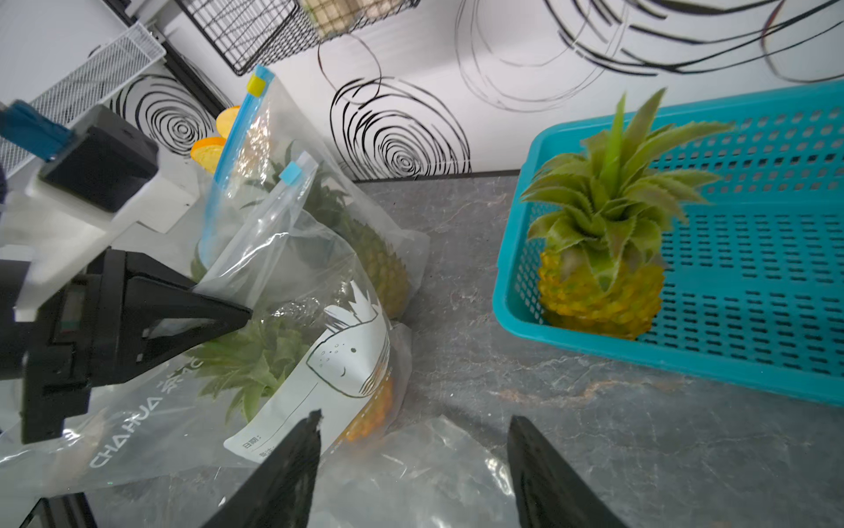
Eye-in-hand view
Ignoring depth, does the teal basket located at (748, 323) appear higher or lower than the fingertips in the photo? In the photo, the teal basket located at (748, 323) appears higher than the fingertips.
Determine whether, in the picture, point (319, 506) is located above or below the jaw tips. In the picture, point (319, 506) is below the jaw tips.
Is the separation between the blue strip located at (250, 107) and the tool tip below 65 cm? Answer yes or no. Yes
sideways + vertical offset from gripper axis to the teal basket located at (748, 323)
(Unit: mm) In the end effector's frame, pointing the fingers straight at the teal basket located at (748, 323) calls for a shift of 304 mm right and 78 mm down.
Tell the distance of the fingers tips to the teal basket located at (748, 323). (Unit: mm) From the end effector fingertips to the teal basket located at (748, 323) it is 351 mm.
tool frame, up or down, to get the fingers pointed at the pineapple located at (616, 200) To aim directly at the pineapple located at (616, 200), the end effector must shift, in its own frame, up.
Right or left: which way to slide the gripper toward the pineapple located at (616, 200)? Relative to my fingers, the pineapple located at (616, 200) is on my right.
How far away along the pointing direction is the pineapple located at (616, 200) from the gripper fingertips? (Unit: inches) The pineapple located at (616, 200) lies ahead of the gripper tips, along the gripper axis, by 4.7 in.
